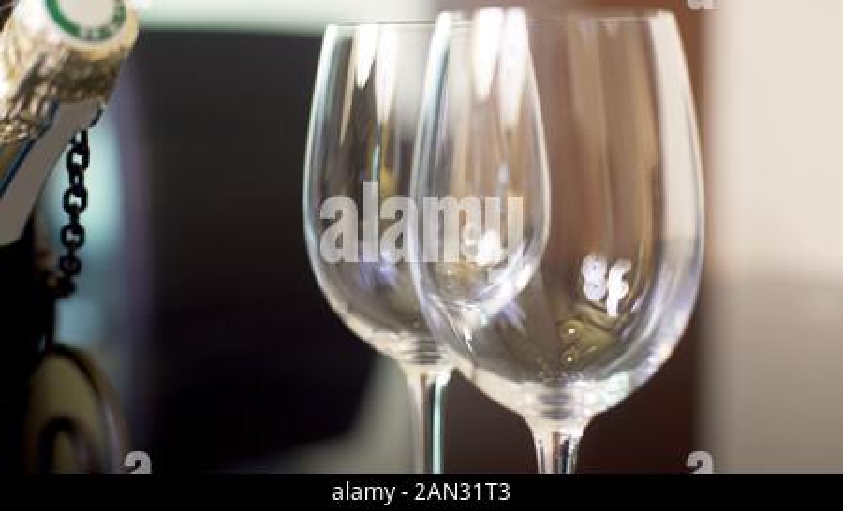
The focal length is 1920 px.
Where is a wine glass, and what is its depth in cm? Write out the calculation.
Pixel: (559, 208)
Edge pixels: (555, 17), (559, 470)
Size in pixels = sqrt((559 - 555)^2 + (470 - 17)^2) = 453 px
Physical size ≈ 12.5 cm
Distance = focal length * physical size / size in pixels = 1920 * 12.5 / 453 = 53.0 cm
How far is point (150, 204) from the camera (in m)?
0.697
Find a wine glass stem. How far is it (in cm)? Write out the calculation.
Pixel: (428, 416)
Edge pixels: (428, 369), (428, 472)
Size in pixels = 472 - 369 = 103 px
Physical size ≈ 3.5 cm
Distance = focal length * physical size / size in pixels = 1920 * 3.5 / 103 = 65.2 cm
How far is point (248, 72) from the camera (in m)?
0.705
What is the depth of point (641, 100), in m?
0.518
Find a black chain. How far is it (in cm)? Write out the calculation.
Pixel: (73, 216)
Edge pixels: (66, 296), (81, 131)
Size in pixels = sqrt((81 - 66)^2 + (296 - 131)^2) = 166 px
Physical size ≈ 6.0 cm
Distance = focal length * physical size / size in pixels = 1920 * 6.0 / 166 = 69.4 cm
